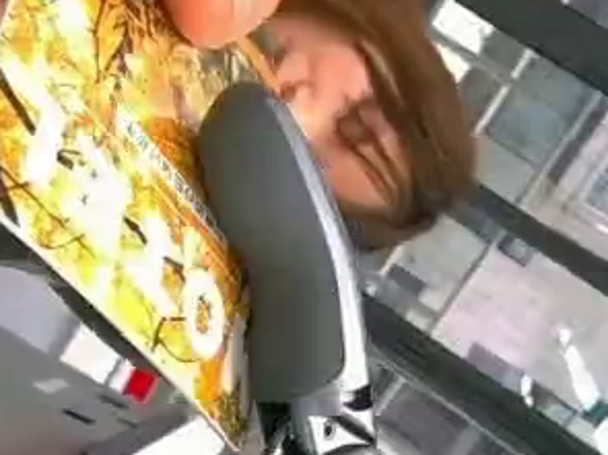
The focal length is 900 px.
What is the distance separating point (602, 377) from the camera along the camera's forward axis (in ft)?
11.51

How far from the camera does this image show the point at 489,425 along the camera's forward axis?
3.55 metres

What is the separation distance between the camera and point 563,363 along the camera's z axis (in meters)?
3.56

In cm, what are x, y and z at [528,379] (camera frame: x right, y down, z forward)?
(91.7, 62.5, 358.4)

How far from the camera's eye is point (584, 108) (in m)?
3.53

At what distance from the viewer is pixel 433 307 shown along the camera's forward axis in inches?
145.39

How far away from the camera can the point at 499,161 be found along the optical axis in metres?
3.62

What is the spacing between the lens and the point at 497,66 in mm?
3644

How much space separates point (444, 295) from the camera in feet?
12.09

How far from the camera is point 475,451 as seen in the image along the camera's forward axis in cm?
370.7

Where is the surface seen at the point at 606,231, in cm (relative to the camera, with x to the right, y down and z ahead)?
(118.4, 2.2, 349.9)

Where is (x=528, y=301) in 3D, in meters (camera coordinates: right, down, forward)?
(0.913, 0.306, 3.609)
